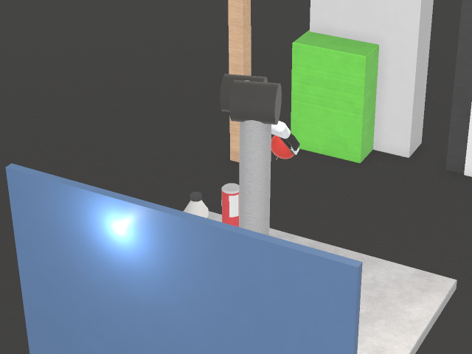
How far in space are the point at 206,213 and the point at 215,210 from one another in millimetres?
1862

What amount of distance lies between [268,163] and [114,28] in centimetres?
443.1

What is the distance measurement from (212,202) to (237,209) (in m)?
1.854

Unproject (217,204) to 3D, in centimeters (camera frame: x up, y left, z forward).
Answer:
(-12.1, 8.2, 472.7)

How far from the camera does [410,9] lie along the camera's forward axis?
186.59 inches

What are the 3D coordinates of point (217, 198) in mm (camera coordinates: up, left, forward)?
(-93, 80, 4776)

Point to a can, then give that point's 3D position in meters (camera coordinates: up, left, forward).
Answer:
(230, 204), at (-0.073, 0.015, 2.880)

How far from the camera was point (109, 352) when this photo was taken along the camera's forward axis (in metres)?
2.398

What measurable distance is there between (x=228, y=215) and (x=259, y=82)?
0.745 metres

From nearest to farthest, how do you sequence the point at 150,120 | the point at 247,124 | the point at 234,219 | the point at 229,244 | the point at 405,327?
the point at 229,244, the point at 247,124, the point at 405,327, the point at 234,219, the point at 150,120

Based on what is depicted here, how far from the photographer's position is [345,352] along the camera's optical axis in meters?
2.060

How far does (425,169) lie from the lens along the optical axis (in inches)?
196.04

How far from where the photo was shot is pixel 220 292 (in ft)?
7.054

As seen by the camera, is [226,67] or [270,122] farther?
[226,67]

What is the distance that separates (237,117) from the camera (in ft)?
7.277

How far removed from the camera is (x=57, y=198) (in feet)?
7.413

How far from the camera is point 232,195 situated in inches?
112.85

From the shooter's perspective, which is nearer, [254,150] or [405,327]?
[254,150]
